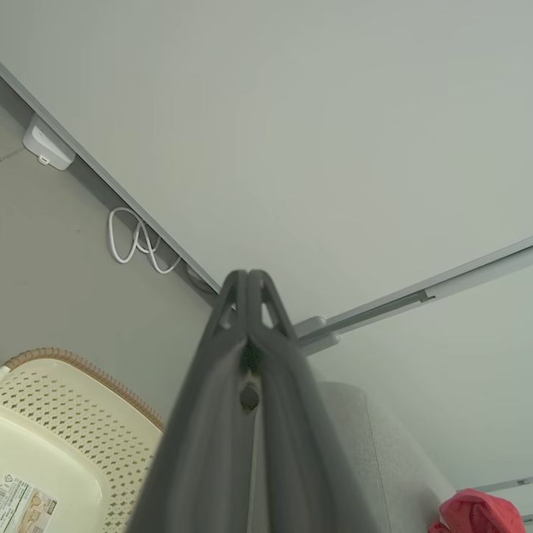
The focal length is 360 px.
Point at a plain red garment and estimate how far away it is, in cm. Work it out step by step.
Position in the image: (474, 511)
Endpoints: (440, 510), (517, 510)
Size in pixels = 517 - 440 = 77 px
True size ≈ 11.0 cm
Distance = focal length * true size / size in pixels = 360 * 11.0 / 77 = 51.4 cm
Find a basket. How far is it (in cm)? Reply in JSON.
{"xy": [32, 463], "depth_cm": 45.2}
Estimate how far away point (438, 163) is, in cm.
67.2
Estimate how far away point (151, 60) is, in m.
0.596
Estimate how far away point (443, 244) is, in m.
0.782
